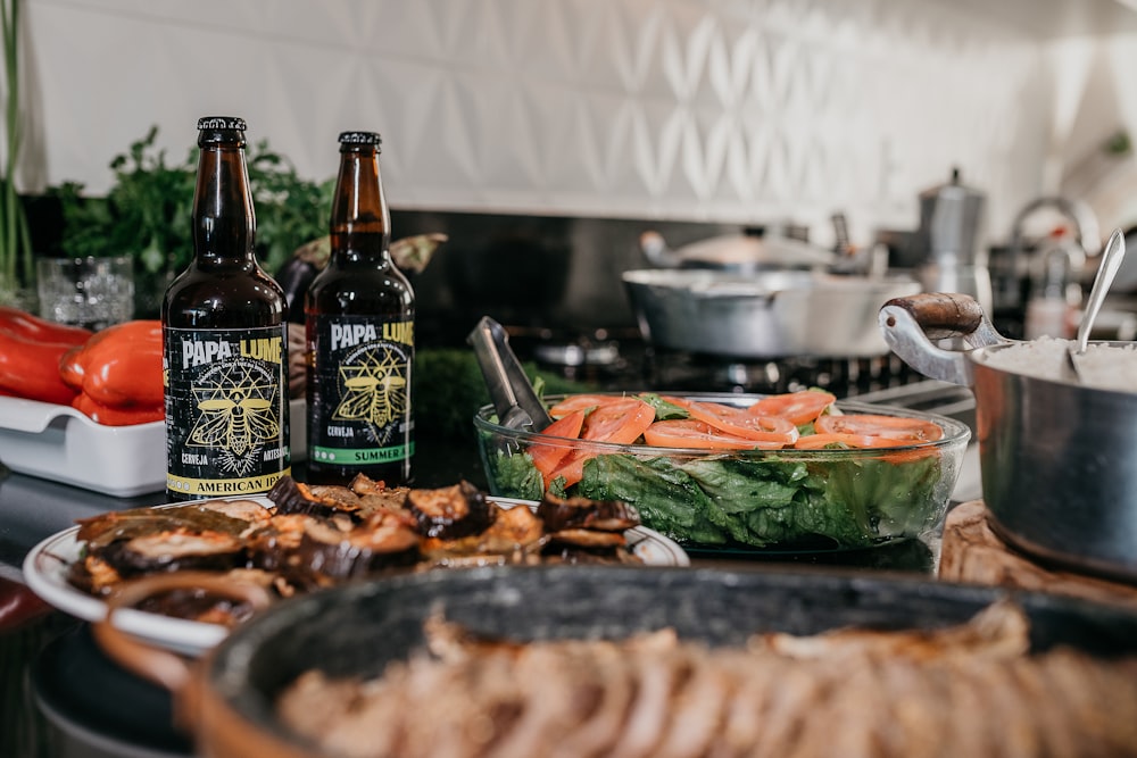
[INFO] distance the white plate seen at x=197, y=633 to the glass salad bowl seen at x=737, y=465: 12.7 inches
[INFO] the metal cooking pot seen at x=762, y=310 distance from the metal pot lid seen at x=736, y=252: 16.4 inches
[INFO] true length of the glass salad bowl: 10.4 inches
